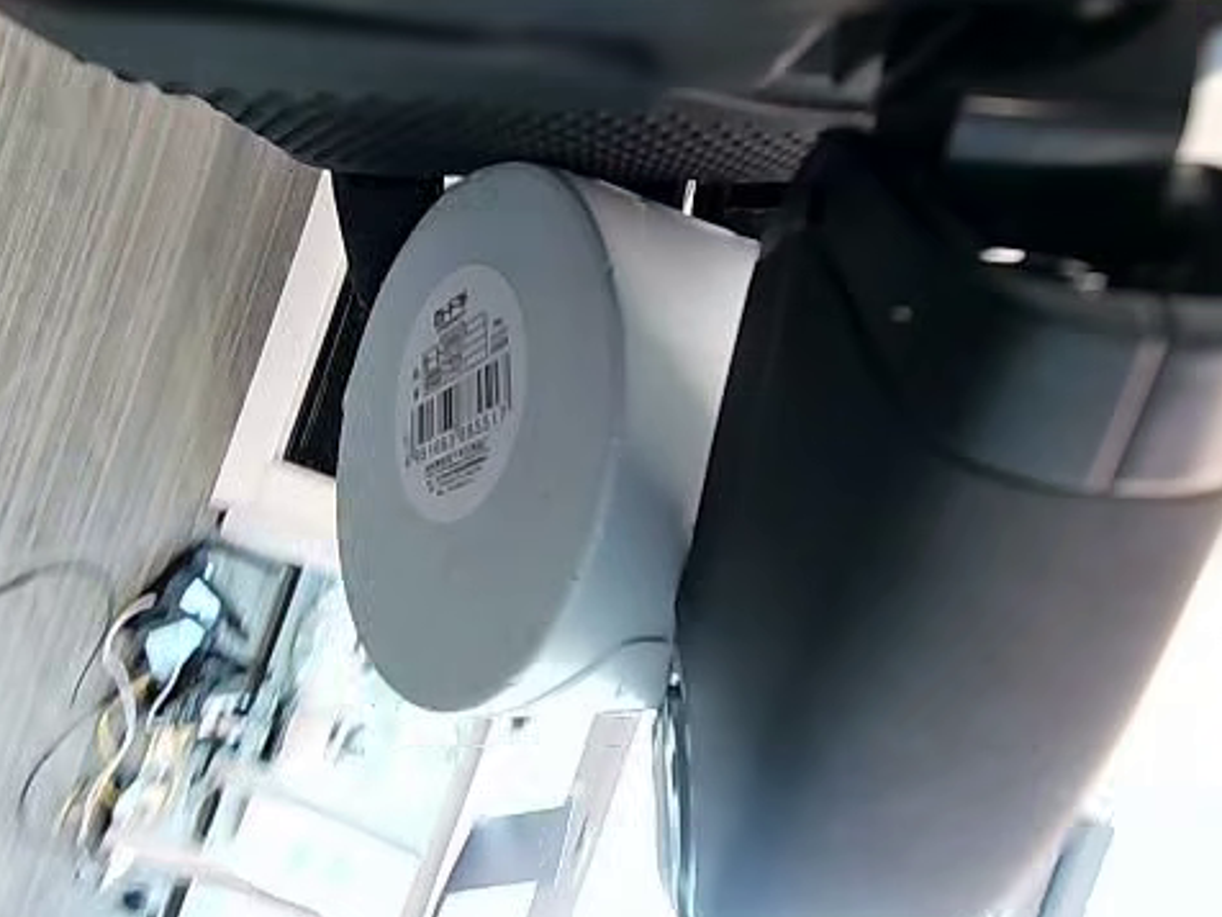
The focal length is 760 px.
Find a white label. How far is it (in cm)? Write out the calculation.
Position in the image: (463, 381)
Edges: (462, 268), (462, 515)
Span in the image = 515 - 268 = 247 px
Physical span ~ 3.2 cm
Distance = focal length * physical span / span in the image = 760 * 3.2 / 247 = 9.8 cm
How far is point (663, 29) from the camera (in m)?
0.047
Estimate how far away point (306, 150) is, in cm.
10.0
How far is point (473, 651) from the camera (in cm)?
8.5
